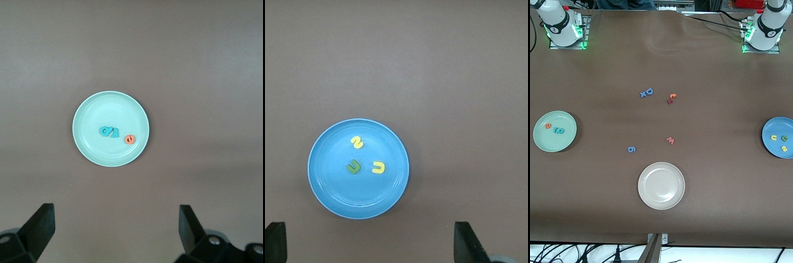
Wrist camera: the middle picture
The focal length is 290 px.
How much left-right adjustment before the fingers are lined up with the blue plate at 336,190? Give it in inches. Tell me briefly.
My estimate is 3.8 inches to the left.

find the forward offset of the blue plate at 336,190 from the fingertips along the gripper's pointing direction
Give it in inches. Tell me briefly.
The blue plate at 336,190: 15.7 inches.

